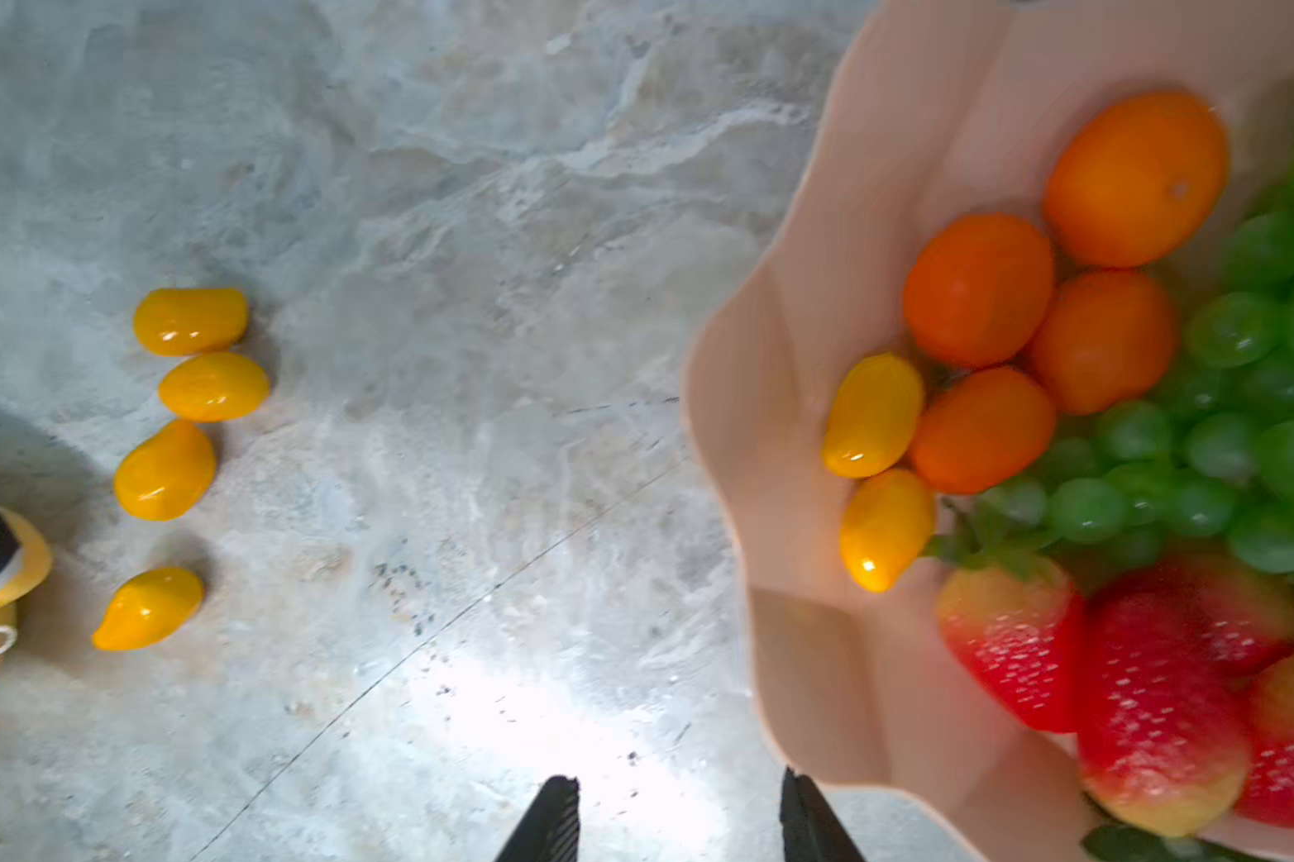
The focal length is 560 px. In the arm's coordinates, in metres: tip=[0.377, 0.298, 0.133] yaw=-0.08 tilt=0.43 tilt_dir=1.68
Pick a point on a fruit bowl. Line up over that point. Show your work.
Fruit bowl: at (804, 687)
Spot straight below the gripper: (695, 609)
Gap right in the picture ≈ 0.034 m
Gap up in the picture ≈ -0.006 m
Picture right, in the arm's axes = (cos(yaw), sin(yaw)) = (cos(-0.08), sin(-0.08)) = (0.997, -0.080)
Picture up, in the arm's axes = (-sin(yaw), cos(yaw)) = (0.080, 0.997)
Move = gap right × picture right + gap up × picture up = 0.034 × (0.997, -0.080) + (-0.006) × (0.080, 0.997) = (0.033, -0.009) m
New position = tip + move = (0.377, 0.298) + (0.033, -0.009) = (0.410, 0.289) m
Distance to move = √(0.033² + (-0.009)²) = 0.034 m
Lined up already (within 0.02 m)? 0.034 ≥ 0.02, so no
